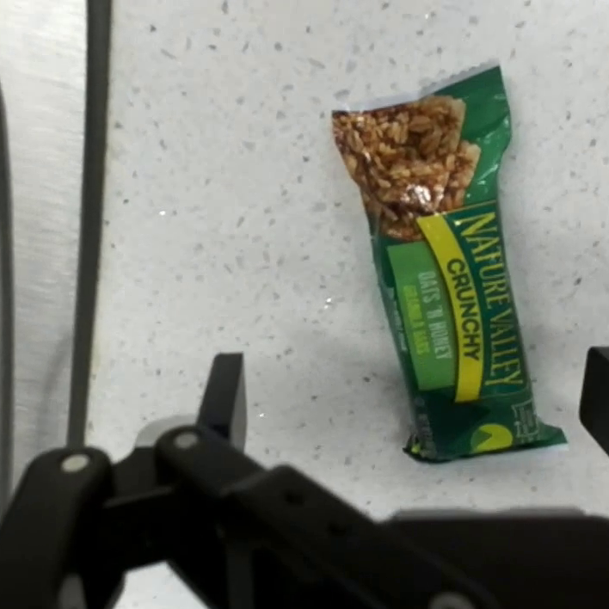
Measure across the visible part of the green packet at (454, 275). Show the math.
Real span ~ 12.1 cm
Edges: (416, 100), (494, 451)
Apparent span = sqrt((494 - 416)**2 + (451 - 100)**2) = 360 px
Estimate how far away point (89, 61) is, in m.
0.201
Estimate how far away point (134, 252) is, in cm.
22.6
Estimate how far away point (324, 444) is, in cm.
24.8
